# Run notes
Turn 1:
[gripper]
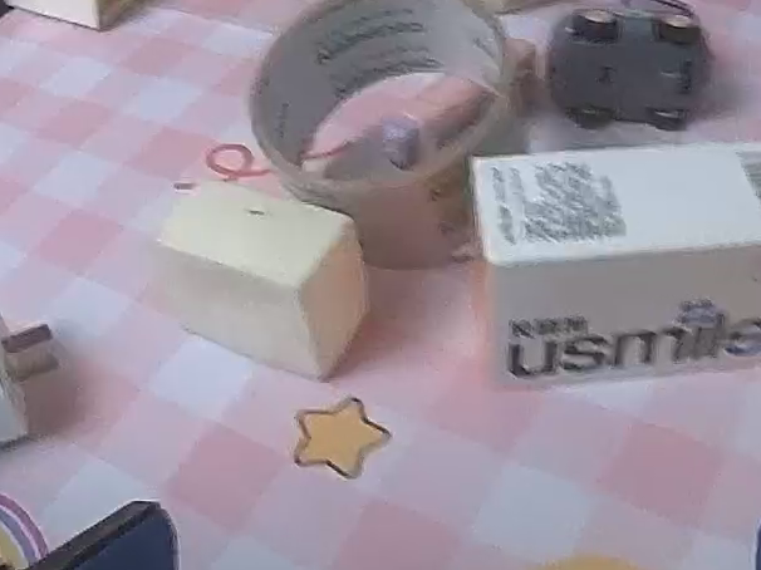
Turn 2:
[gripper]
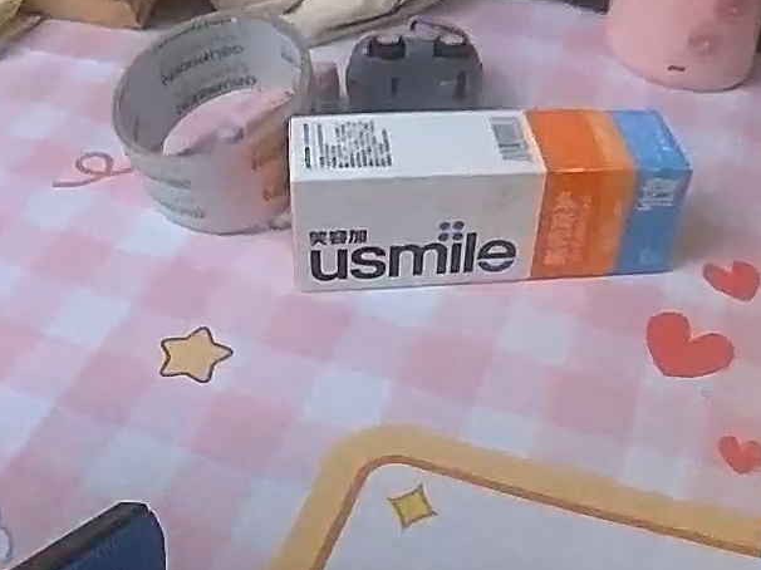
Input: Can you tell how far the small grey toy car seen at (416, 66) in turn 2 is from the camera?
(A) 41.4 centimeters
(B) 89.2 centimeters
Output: A
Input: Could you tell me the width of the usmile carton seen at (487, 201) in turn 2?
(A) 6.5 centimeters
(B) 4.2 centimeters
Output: A
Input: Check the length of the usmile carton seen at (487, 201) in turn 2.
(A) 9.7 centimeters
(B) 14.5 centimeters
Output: B
